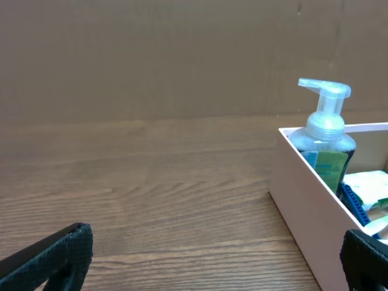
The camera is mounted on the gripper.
Query: Say which is more distant from the camera: the brown cardboard wall located at (159, 57) or the surface at (51, 231).
A. the brown cardboard wall located at (159, 57)
B. the surface at (51, 231)
Result: A
Query: Check which of the surface at (305, 92) and the surface at (96, 163) is farther from the camera.
A. the surface at (305, 92)
B. the surface at (96, 163)
Result: A
Query: how far away is the surface at (150, 212) from the camera in this shot
A. 35.4 cm
B. 21.6 cm
Result: A
Query: Give me the depth of the surface at (15, 41).
A. 98.7 cm
B. 52.5 cm
Result: B
